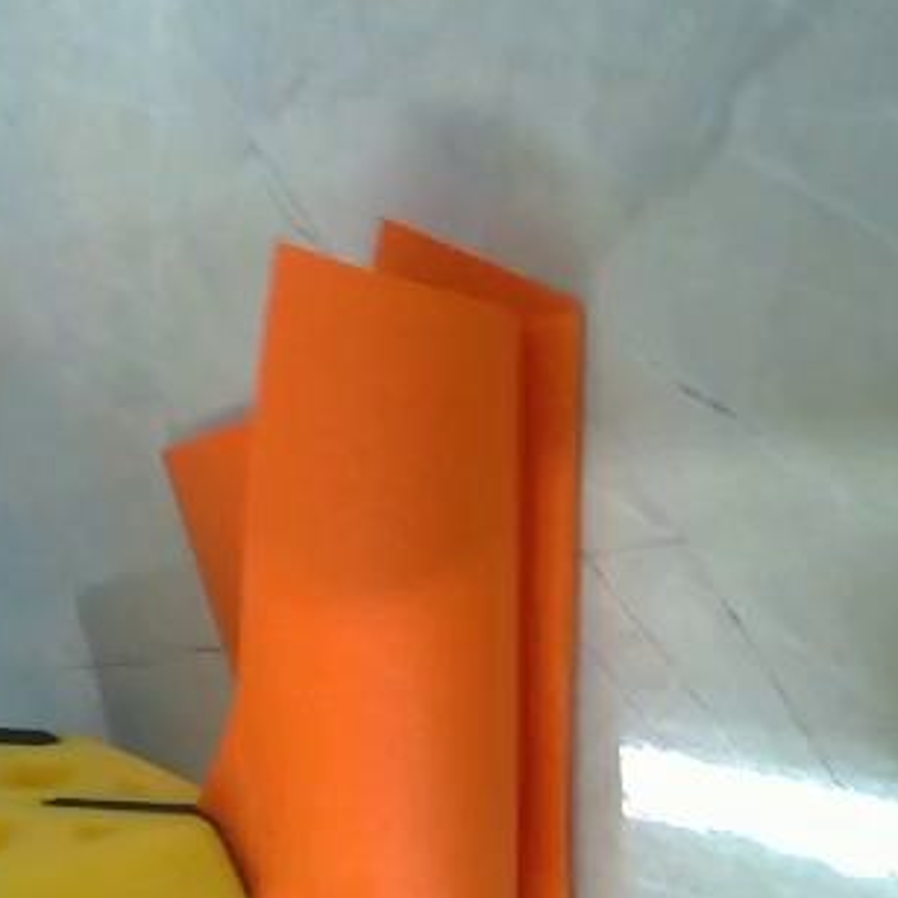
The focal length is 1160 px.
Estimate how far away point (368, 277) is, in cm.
10.8
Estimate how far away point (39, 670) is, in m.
0.201
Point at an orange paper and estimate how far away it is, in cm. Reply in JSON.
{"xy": [385, 520], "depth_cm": 11.3}
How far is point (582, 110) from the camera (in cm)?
10.4
